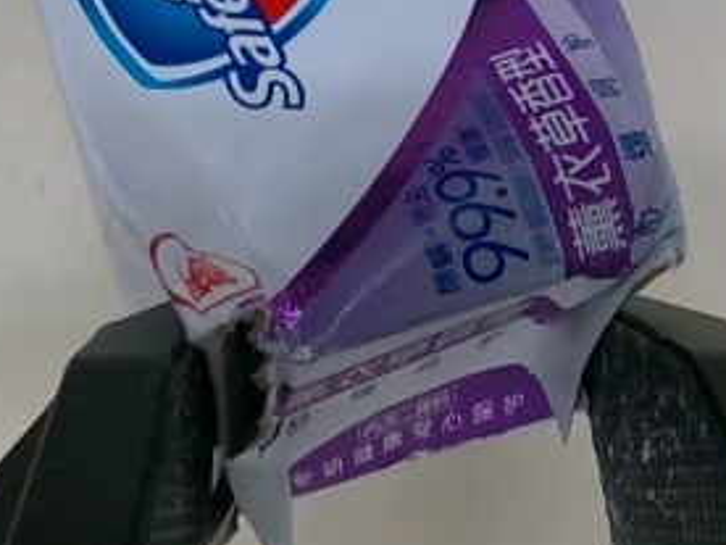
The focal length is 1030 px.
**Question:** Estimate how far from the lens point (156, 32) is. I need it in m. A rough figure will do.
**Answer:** approximately 0.10 meters

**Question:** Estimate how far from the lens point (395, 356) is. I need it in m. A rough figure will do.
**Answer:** approximately 0.09 meters

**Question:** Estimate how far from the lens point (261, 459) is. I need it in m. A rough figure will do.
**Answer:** approximately 0.09 meters

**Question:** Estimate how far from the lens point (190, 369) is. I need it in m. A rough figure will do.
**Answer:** approximately 0.08 meters

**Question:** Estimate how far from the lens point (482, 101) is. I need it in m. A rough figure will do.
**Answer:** approximately 0.09 meters

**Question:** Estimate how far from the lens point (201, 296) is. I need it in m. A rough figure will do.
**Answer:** approximately 0.09 meters

